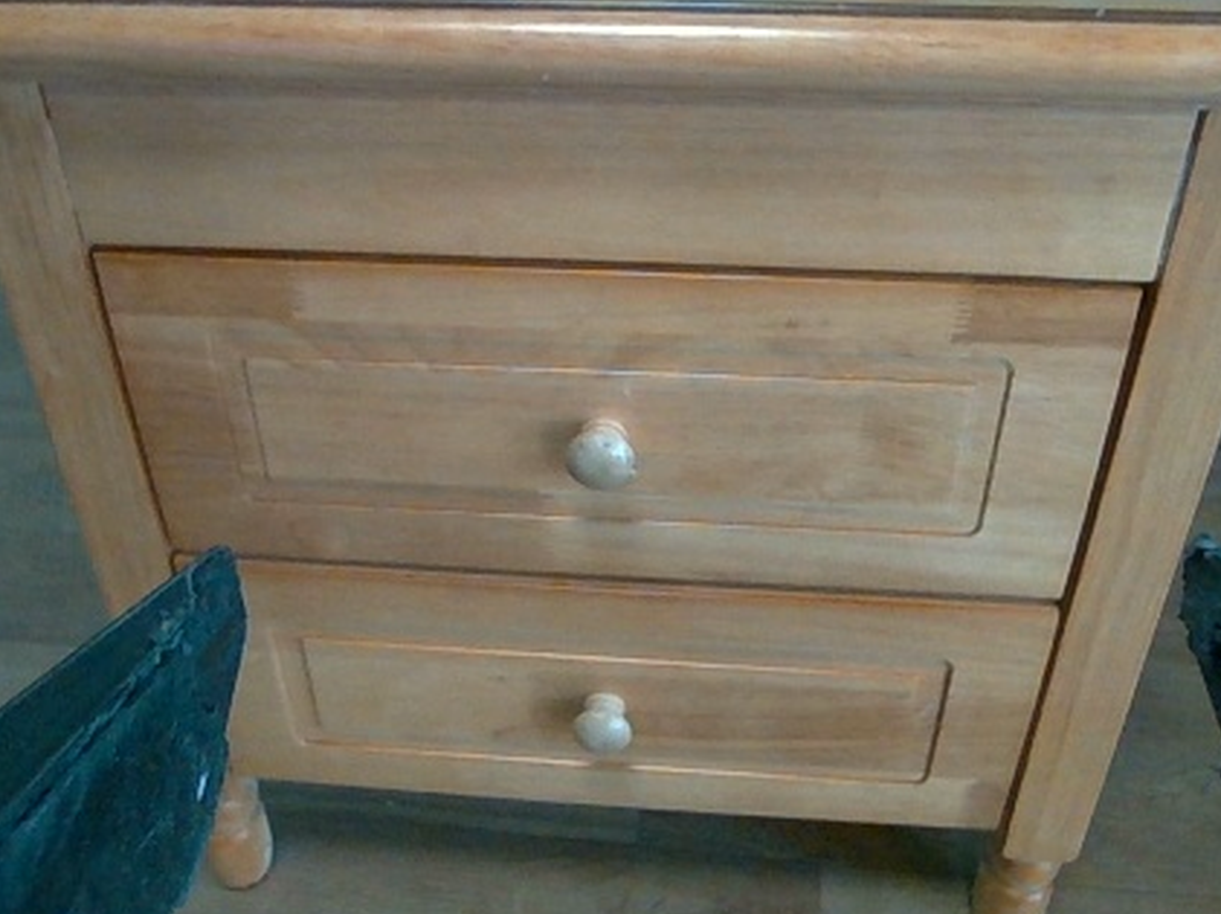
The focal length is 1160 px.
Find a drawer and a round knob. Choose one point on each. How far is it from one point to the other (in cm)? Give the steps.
Drawer: pixel (488, 419), depth ≈ 42.2 cm
Round knob: pixel (604, 462), depth ≈ 41.4 cm
Offset in the image plane ≈ 4.5 cm
Depth offset = 42.2 - 41.4 = 0.8 cm
Straight-line distance = √(offset in the image plane² + depth offset²) = √(4.5² + 0.8²) = 4.6 cm
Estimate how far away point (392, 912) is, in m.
0.61
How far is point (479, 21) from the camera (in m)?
0.33
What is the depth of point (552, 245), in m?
0.38
